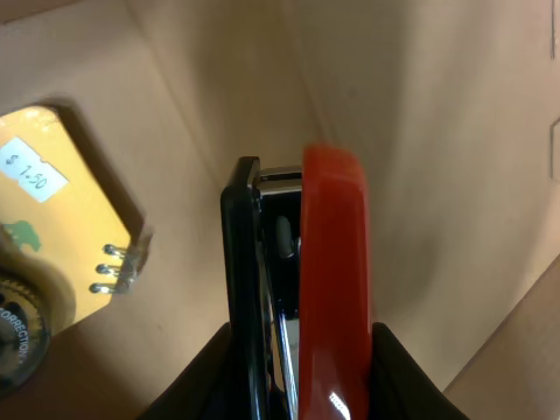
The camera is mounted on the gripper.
Question: does pixel column 6, row 21 sit closer to the lens than pixel column 527, row 235 does
(Y/N)
Answer: Y.

Question: Please determine whether pixel column 93, row 40 is closer to the camera than pixel column 214, row 230. (Y/N)
Answer: Y.

Question: Camera-to-pixel column 242, row 37 range, in cm? Digits only.
Answer: 17.1

Question: What is the distance between the camera and pixel column 126, row 151, in cm? Digits only.
Answer: 16.1

Question: need distance pixel column 93, row 40 to pixel column 126, row 151
Measure in cm. Digits only.
Answer: 4.3

